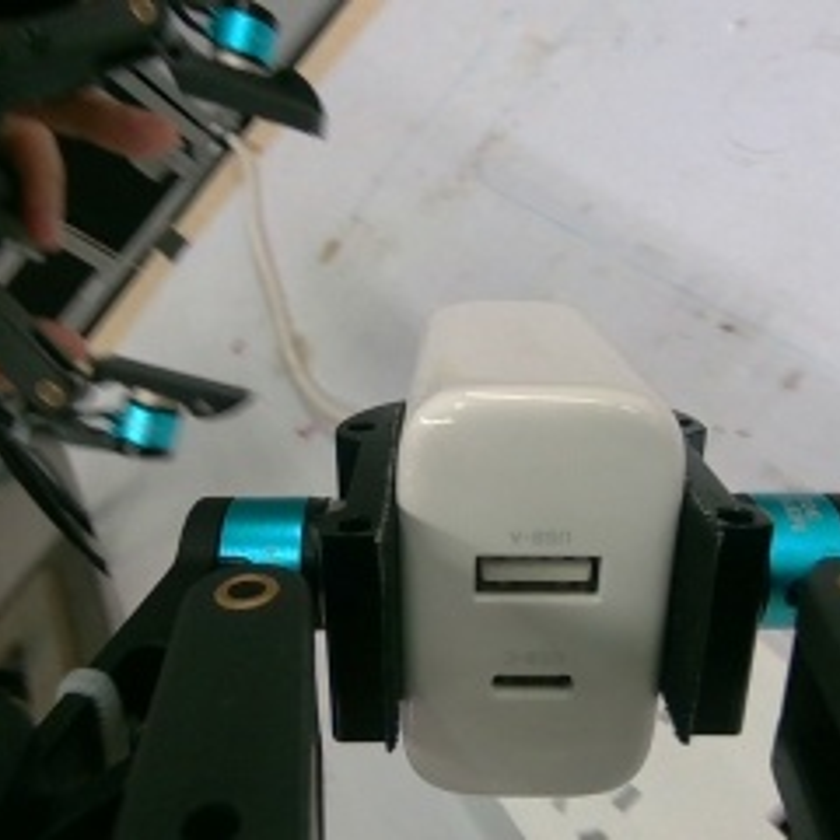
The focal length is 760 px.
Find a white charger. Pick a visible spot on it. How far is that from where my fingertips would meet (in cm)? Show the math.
Where the fingertips would meet: pixel (492, 477), depth ≈ 11.2 cm
White charger: pixel (544, 446), depth ≈ 8.0 cm
Ahead = object depth − fingertip depth = 8.0 − 11.2 = -3.2 cm
Right of the fingertips ≈ 0.3 cm
Down from the fingertips ≈ -0.6 cm
Total distance = √(ahead² + right² + down²) = √((-3.2)² + 0.3² + (-0.6)²) = 3.3 cm
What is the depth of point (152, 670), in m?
0.072
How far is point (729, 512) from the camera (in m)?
0.080
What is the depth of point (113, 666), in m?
0.068
